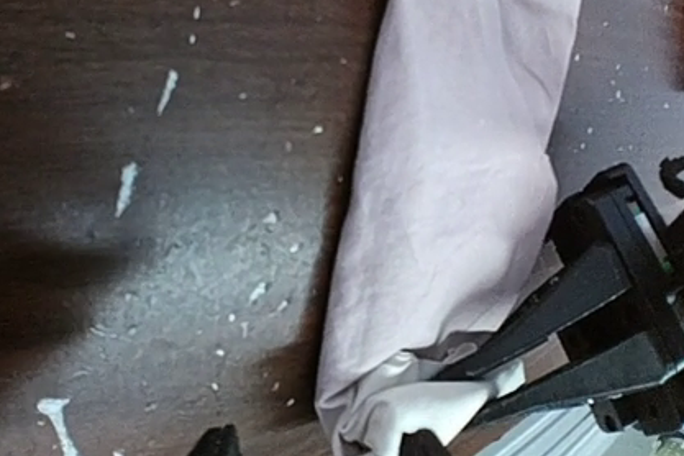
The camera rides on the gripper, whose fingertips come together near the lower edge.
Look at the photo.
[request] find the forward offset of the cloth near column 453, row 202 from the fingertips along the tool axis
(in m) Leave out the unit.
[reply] 0.080
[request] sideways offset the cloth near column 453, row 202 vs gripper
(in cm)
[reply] right by 3.8
